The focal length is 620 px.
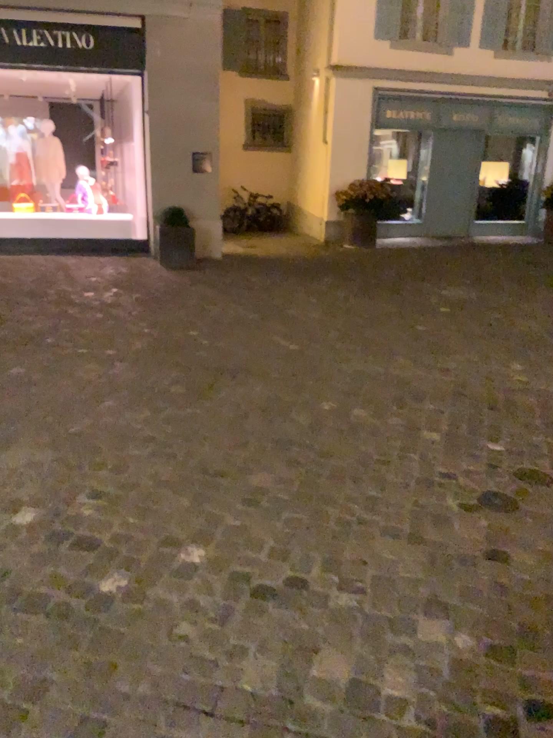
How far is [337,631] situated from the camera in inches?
76.4

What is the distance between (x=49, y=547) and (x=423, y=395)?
2442 mm

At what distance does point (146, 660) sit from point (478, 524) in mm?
1399

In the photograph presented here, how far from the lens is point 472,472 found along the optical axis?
2.93m

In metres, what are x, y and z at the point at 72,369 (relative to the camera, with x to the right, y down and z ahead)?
(-1.39, 0.06, 4.22)

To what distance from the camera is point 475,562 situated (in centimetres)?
227

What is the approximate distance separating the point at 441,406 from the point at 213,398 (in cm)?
138

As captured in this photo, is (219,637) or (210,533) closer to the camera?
(219,637)

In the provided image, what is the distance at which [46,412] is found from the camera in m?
3.49

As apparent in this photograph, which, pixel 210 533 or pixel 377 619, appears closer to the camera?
pixel 377 619

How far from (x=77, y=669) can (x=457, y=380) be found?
308 centimetres

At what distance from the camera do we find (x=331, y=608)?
6.68 ft

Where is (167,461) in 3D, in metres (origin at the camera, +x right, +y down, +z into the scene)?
(-0.52, 0.48, 2.96)

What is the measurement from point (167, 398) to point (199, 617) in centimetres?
191

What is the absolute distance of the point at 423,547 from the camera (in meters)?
2.35

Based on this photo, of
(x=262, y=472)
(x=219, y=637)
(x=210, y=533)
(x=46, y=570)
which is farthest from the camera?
(x=262, y=472)

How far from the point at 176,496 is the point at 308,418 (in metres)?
1.09

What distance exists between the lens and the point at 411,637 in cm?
192

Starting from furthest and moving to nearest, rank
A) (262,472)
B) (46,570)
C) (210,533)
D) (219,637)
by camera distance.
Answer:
(262,472), (210,533), (46,570), (219,637)

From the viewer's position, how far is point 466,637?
6.31 ft

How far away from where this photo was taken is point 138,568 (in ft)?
7.25

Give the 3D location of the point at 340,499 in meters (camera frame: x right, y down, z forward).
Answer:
(0.28, 0.60, 2.68)
